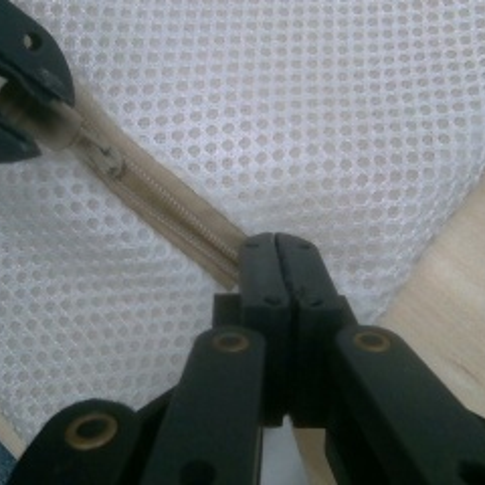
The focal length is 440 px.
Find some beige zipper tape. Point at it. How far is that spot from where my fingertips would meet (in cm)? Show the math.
Where the fingertips would meet: at (268, 267), depth ≈ 11.2 cm
Beige zipper tape: at (211, 237), depth ≈ 9.6 cm
Ahead = object depth − fingertip depth = 9.6 − 11.2 = -1.6 cm
Right of the fingertips ≈ -1.4 cm
Down from the fingertips ≈ -0.8 cm
Straight-line distance = √(ahead² + right² + down²) = √((-1.6)² + (-1.4)² + (-0.8)²) = 2.3 cm
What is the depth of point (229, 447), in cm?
4.7
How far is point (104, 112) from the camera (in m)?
0.114
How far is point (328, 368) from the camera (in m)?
0.069
